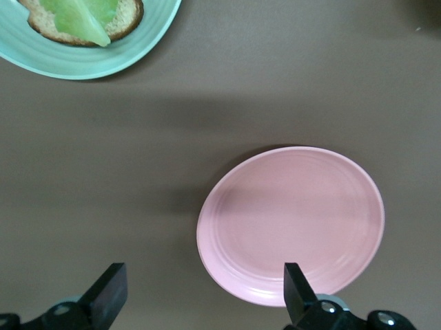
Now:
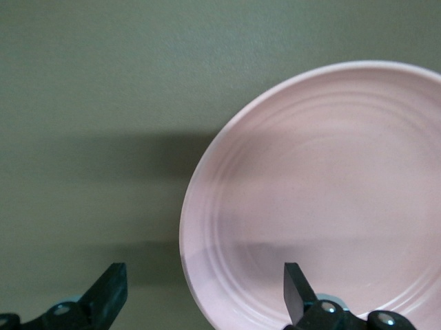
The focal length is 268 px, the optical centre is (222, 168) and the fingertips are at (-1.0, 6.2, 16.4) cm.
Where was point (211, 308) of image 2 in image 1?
[211, 267]
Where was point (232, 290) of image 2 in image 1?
[224, 258]
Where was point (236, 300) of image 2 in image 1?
[225, 263]
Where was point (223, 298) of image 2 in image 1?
[218, 263]
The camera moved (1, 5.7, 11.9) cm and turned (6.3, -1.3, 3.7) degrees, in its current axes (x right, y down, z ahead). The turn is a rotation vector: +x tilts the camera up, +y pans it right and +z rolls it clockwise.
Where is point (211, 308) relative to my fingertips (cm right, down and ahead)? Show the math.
Same point in image 1: (211, 267)
Lens distortion: small, but the point shifts too little to triangulate reliably
Estimated depth ≈ 16.6 cm
Right of the camera = (x − centre x) × depth / focal length = (211 − 222) × 16.6 / 268 = -0.7 cm
Down from the camera = (y − centre y) × depth / focal length = (308 − 168) × 16.6 / 268 = 8.7 cm
Offset = (right, down, depth) − fingertips = (-0.7, 8.7, 16.6) − (-1.0, 6.2, 16.4) = (0.3, 2.5, 0.2) cm
Would the fingertips close on that exact spot? no
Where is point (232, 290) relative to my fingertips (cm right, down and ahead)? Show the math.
Same point in image 1: (224, 258)
Lens distortion: small
Without the rotation = (224, 258) rotated by (-6.3, 1.3, -3.7) degrees = (237, 292)
Parallax in x = 237 − 232 = 5 px, too small to triangulate
Estimated depth ≈ 17.7 cm
Right of the camera = (x − centre x) × depth / focal length = (232 − 222) × 17.7 / 268 = 0.7 cm
Down from the camera = (y − centre y) × depth / focal length = (290 − 168) × 17.7 / 268 = 8.1 cm
Offset = (right, down, depth) − fingertips = (0.7, 8.1, 17.7) − (-1.0, 6.2, 16.4) = (1.7, 1.9, 1.3) cm
Would the fingertips close on that exact spot? no
